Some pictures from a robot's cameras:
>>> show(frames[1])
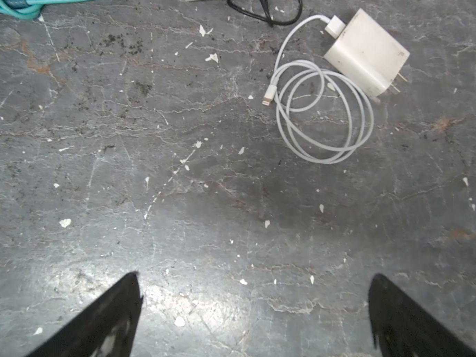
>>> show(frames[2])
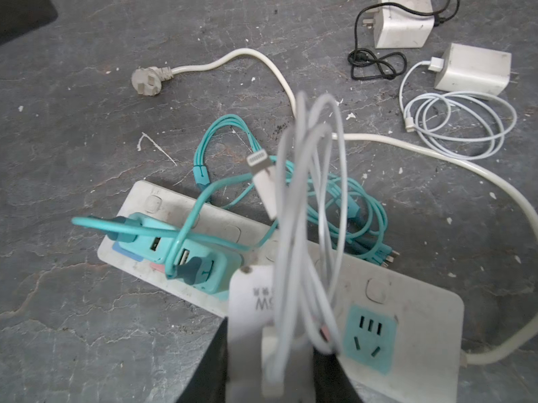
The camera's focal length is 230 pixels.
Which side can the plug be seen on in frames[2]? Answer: left
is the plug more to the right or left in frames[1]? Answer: right
